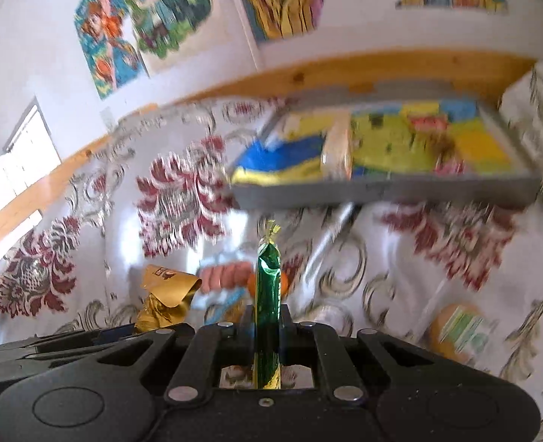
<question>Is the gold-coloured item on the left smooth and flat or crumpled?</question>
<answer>Crumpled</answer>
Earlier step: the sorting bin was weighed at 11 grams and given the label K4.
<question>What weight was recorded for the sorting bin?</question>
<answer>The sorting bin was recorded at 11 grams.</answer>
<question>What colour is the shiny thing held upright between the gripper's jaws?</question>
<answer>Mostly green</answer>
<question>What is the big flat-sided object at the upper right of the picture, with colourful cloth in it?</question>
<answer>A tray</answer>
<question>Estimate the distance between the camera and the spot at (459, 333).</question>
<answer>16.6 cm</answer>
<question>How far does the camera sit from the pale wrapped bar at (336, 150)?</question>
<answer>31.1 cm</answer>
